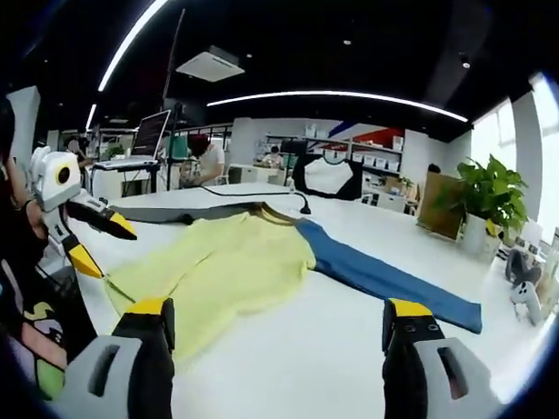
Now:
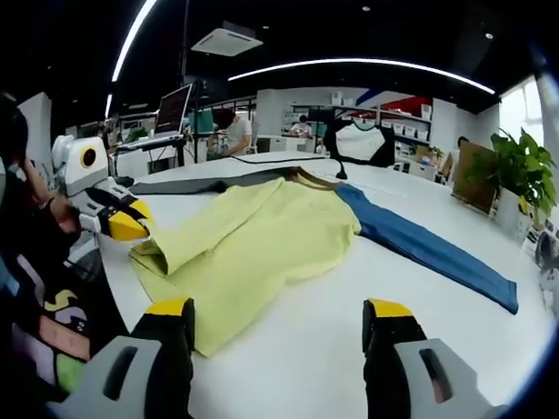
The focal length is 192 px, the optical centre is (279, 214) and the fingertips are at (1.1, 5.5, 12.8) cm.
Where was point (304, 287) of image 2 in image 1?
[256, 319]
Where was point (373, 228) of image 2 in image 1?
[327, 264]
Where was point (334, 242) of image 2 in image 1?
[289, 277]
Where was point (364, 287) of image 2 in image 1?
[318, 320]
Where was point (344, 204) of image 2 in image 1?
[302, 240]
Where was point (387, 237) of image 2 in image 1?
[341, 272]
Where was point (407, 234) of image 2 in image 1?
[362, 268]
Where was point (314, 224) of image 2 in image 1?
[272, 259]
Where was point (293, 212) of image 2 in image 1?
[254, 246]
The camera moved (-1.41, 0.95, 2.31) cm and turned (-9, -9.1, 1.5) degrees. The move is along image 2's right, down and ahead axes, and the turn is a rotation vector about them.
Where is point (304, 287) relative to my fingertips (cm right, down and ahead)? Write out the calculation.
In image 1: (256, 319)
Lens distortion: too large to triangulate
Estimated depth ≈ 16.4 cm
Right of the camera ≈ 2.3 cm
Down from the camera ≈ 6.6 cm
Offset = (right, down, depth) - fingertips = (2.3, 6.6, 16.4) - (1.1, 5.5, 12.8) = (1.2, 1.1, 3.6) cm
Between the fingers? no
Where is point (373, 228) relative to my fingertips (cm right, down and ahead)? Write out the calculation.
In image 1: (327, 264)
Lens distortion: too large to triangulate
Estimated depth ≈ 25.6 cm
Right of the camera ≈ 13.7 cm
Down from the camera ≈ 2.0 cm
Offset = (right, down, depth) - fingertips = (13.7, 2.0, 25.6) - (1.1, 5.5, 12.8) = (12.6, -3.5, 12.8) cm
Between the fingers? no
